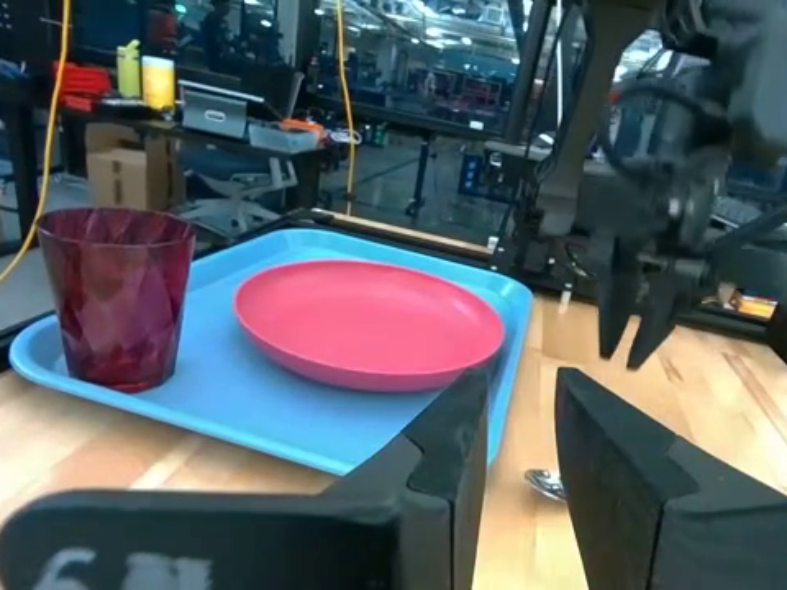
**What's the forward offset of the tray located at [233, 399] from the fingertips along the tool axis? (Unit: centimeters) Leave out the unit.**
25.3

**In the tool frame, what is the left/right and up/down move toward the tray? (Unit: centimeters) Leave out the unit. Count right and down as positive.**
(-19.0, 15.1)

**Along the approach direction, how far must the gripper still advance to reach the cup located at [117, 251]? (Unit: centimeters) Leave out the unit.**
22.6

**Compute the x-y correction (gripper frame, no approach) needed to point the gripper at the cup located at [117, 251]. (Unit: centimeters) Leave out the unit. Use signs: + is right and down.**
(-23.5, 2.9)

